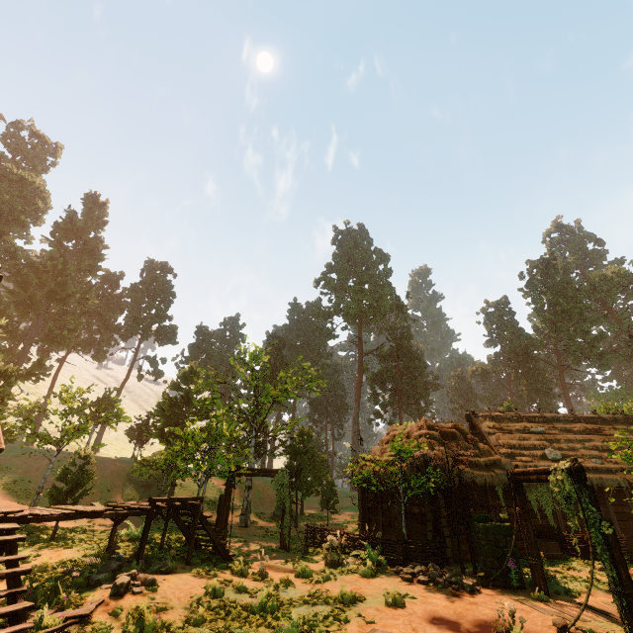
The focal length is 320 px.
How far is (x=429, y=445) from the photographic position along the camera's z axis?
650 inches

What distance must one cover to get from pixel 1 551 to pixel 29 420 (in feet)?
49.8

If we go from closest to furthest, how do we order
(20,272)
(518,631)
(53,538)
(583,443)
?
(518,631), (53,538), (583,443), (20,272)

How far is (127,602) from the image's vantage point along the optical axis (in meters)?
7.49

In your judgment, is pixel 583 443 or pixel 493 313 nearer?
pixel 583 443

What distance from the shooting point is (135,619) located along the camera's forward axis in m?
6.37

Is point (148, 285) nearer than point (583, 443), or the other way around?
point (583, 443)

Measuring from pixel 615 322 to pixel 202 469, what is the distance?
230 feet

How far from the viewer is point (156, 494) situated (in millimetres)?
32000

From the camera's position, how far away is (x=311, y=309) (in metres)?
70.1

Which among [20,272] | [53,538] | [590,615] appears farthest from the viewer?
[20,272]

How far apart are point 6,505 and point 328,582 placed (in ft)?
76.5

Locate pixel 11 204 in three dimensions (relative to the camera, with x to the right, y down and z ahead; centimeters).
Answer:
(-3362, -1237, 3488)

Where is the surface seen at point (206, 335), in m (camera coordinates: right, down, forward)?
(-20.99, 3.67, 60.25)

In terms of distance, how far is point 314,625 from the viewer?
23.0ft

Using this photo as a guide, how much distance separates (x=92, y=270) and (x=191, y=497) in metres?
39.8

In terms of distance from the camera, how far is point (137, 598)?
769 cm

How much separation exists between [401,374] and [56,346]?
5037cm

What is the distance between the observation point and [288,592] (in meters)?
9.34

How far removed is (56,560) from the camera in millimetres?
10188

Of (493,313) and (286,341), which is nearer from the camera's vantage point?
(286,341)

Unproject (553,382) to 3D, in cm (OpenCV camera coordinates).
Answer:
(4320, 1199, 5772)

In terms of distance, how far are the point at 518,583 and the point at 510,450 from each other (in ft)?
35.2
